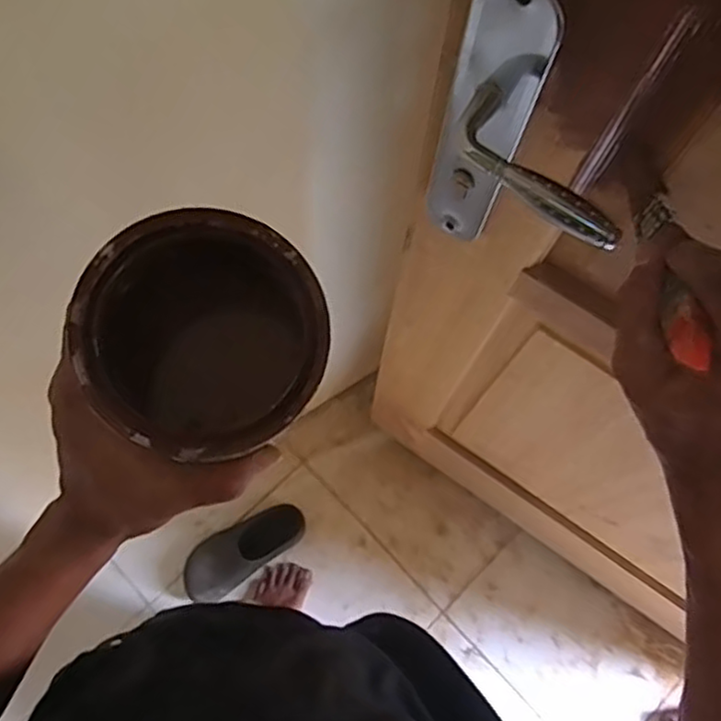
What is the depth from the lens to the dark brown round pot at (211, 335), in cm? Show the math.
Edges: (62, 338), (330, 338)
True span across the line of sight ≈ 12.4 cm
Apparent span = 330 - 62 = 268 px
Focal length ≈ 690 px
Distance from the camera = focal length * true span / apparent span = 690 * 12.4 / 268 = 31.9 cm
